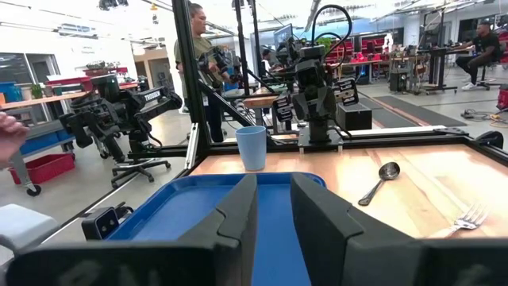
Prompt: Suppose the image is mirrored across its horizontal midline. Is the handle located at column 363, row 202 then left or right of centre?
A: left B: right
Response: B

Prompt: If a wiper moved leftward across the whole photo, which would it pass later, the handle located at column 363, row 202 or the fork located at column 471, row 218?
A: the handle B: the fork
Response: A

